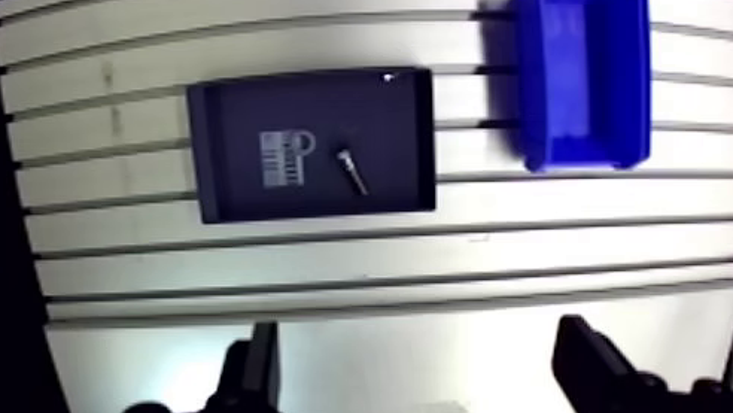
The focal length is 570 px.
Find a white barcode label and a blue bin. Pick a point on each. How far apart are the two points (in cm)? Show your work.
White barcode label: at (285, 145), depth ≈ 50.2 cm
Blue bin: at (584, 84), depth ≈ 47.5 cm
Gap in the image plane ≈ 28.6 cm
Depth gap = 50.2 - 47.5 = 2.7 cm
Straight-line distance = √(gap in the image plane² + depth gap²) = √(28.6² + 2.7²) = 28.7 cm
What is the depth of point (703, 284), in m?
0.540
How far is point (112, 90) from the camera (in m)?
0.493
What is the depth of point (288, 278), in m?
0.555
